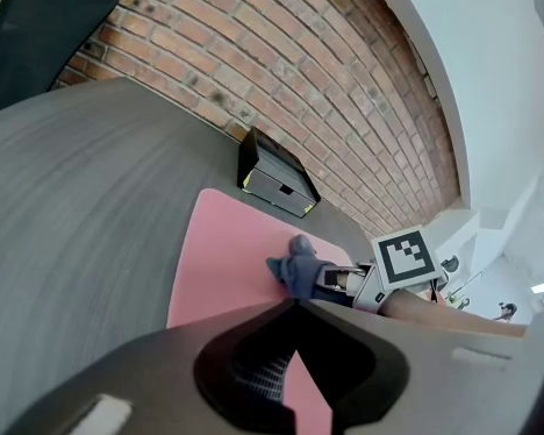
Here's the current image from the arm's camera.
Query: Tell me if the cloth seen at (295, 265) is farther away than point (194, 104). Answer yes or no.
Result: no
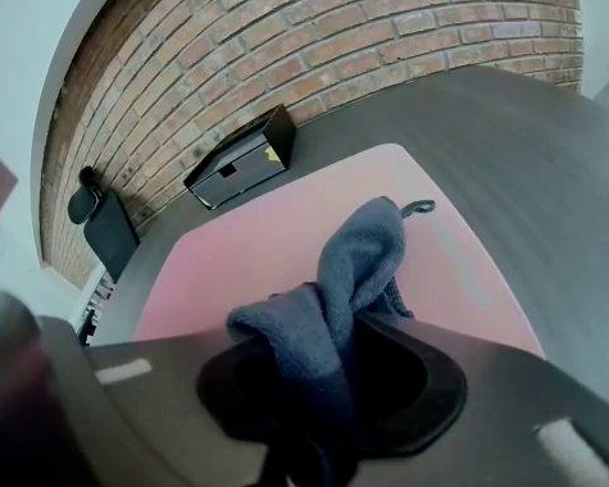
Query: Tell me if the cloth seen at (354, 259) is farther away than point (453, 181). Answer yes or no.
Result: no
